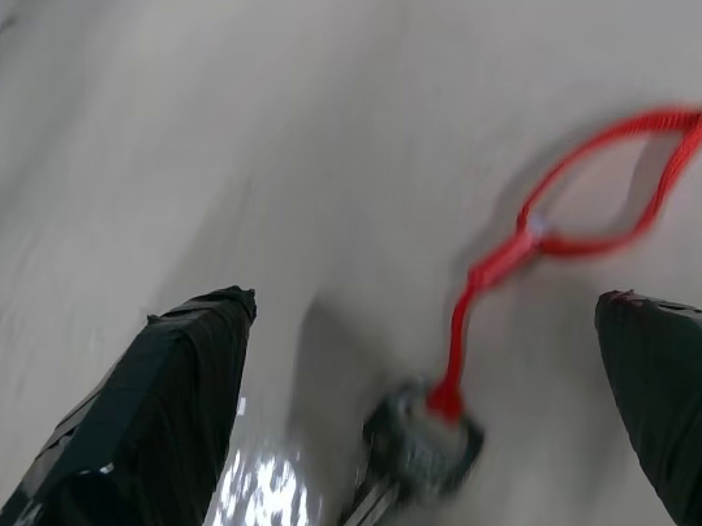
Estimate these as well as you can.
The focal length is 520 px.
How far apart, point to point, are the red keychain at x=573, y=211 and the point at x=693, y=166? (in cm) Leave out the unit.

2.9

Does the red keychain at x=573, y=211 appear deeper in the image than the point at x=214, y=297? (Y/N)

Y

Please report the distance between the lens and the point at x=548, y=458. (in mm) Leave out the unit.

97

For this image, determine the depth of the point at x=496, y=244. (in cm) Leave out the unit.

11.8

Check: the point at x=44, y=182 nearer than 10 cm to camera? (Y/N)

N

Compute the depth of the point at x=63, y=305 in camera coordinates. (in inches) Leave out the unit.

5.6

